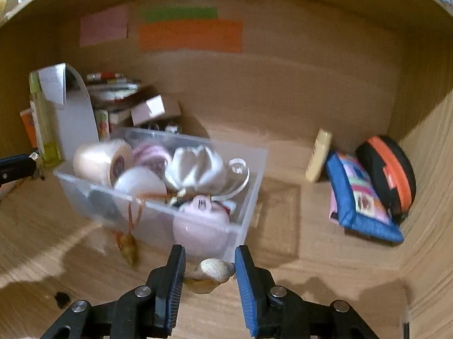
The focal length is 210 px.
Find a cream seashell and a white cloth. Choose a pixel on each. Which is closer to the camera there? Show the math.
Cream seashell: pixel (213, 271), depth ≈ 11.6 cm
White cloth: pixel (194, 168), depth ≈ 23.7 cm
Depths: 11.6 < 23.7
Answer: cream seashell
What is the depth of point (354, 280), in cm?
20.2
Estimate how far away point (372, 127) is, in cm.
29.8
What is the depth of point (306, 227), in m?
0.272
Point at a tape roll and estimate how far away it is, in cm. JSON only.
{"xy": [102, 161], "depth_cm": 22.1}
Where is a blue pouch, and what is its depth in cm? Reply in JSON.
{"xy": [362, 199], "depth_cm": 23.1}
